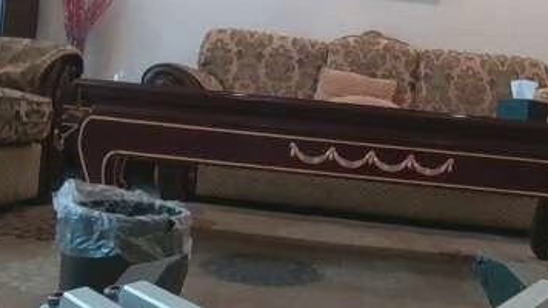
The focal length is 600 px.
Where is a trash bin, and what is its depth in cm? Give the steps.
Position in the image: (131, 234)
Opposite edges: (56, 235), (190, 238)
Span in pixels = √((190 − 56)² + (238 − 235)²) = 134 px
Actual span ≈ 23.2 cm
Distance = focal length × actual span / span in pixels = 600 × 23.2 / 134 = 103.9 cm
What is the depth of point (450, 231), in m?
2.843
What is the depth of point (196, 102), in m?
1.684
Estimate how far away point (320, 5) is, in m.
3.836
